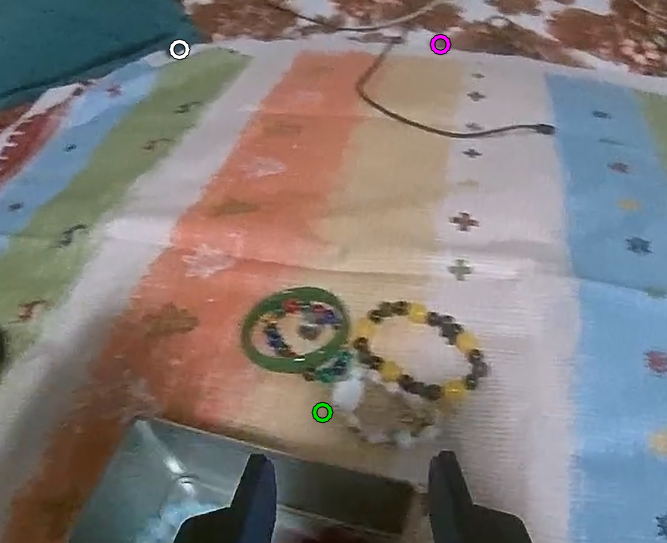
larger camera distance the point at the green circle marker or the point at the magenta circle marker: the point at the magenta circle marker
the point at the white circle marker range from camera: 0.757 meters
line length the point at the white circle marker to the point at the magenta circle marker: 0.377 meters
